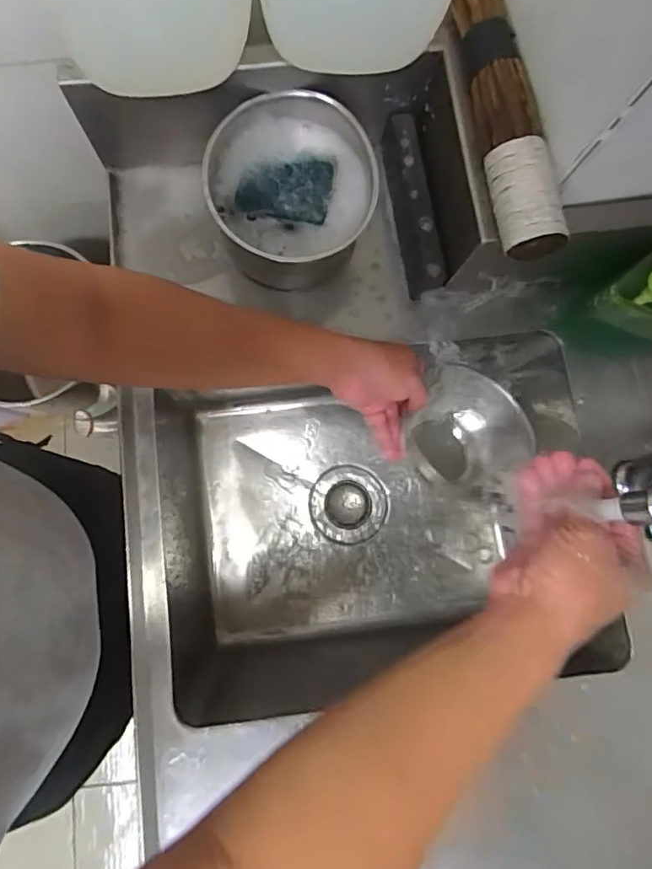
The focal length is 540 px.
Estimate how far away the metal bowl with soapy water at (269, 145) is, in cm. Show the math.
Edges: (291, 89), (290, 291)
True span ≈ 21.9 cm
Span in pixels = √((291 − 290)² + (291 − 89)²) = 202 px
Distance from the camera = focal length × true span ÷ span in pixels = 540 × 21.9 ÷ 202 = 58.5 cm
